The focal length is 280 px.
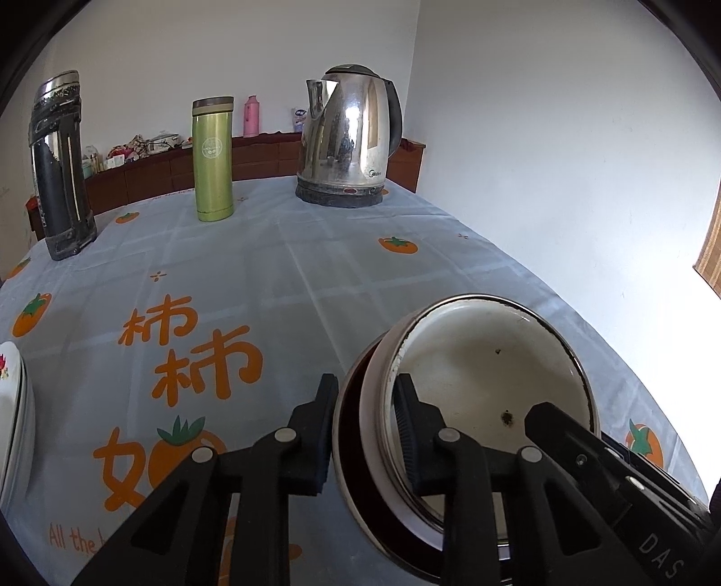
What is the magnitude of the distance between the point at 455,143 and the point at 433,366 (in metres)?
2.14

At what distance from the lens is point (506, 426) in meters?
0.13

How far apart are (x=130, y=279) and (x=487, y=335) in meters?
0.34

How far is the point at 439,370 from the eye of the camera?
13.0 centimetres

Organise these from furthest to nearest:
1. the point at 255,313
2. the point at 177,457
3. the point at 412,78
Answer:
the point at 412,78 → the point at 255,313 → the point at 177,457

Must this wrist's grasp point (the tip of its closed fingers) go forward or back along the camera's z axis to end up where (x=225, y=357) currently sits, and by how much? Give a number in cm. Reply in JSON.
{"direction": "forward", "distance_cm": 4.5}

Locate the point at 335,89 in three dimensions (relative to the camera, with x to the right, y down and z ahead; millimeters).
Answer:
(-42, -336, 319)

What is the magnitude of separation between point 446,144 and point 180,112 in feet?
7.11

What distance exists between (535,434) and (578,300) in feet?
4.88

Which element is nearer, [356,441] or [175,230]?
[356,441]

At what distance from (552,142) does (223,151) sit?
1.58 metres

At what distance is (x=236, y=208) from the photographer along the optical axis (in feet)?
1.28

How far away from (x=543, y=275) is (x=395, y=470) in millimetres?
1648

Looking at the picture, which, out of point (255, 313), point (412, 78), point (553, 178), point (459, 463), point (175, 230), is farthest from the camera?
point (412, 78)

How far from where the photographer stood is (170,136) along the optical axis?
4.703ft

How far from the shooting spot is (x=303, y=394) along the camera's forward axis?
164 millimetres

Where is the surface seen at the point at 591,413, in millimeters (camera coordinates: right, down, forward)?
(109, 49, 92)

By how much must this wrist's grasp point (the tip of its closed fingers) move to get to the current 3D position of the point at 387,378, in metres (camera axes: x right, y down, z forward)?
(0.008, -0.012, -0.039)

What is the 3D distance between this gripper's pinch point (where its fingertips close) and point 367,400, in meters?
0.04

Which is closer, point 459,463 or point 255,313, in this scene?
point 459,463

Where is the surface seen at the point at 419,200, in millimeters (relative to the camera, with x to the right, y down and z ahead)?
(110, -216, 508)

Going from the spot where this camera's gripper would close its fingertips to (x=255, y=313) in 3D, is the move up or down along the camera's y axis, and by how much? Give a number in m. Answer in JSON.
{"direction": "up", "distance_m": 0.032}

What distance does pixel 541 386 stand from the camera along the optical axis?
4.69 inches

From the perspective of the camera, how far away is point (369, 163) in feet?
1.34

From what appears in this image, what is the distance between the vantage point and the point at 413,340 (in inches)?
4.41

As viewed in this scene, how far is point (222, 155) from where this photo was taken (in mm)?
304
